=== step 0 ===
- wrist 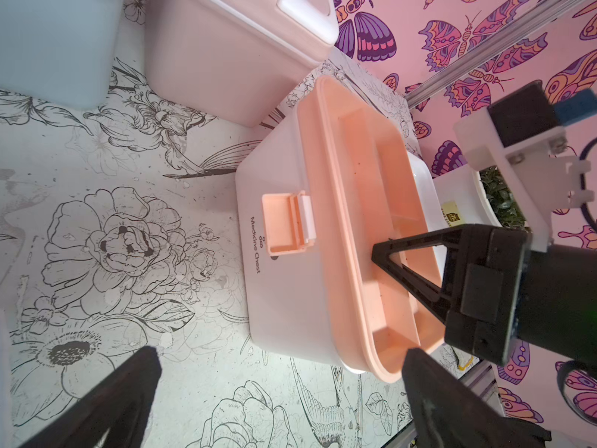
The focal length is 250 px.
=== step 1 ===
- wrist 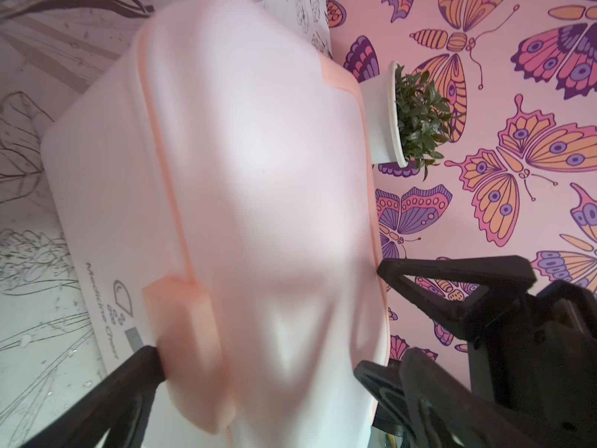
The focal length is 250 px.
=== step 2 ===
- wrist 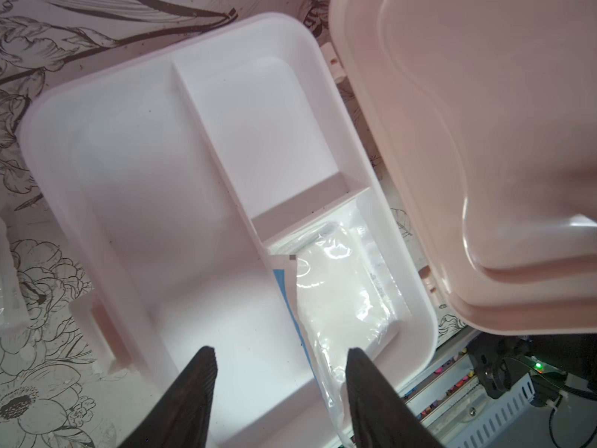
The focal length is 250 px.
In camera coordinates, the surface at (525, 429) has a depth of 0.37 m.
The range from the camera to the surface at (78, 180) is 0.12 m.
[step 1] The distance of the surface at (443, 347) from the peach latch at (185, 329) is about 0.75 m.
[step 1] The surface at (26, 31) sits 0.14 m from the camera.
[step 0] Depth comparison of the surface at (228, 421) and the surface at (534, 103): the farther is the surface at (228, 421).
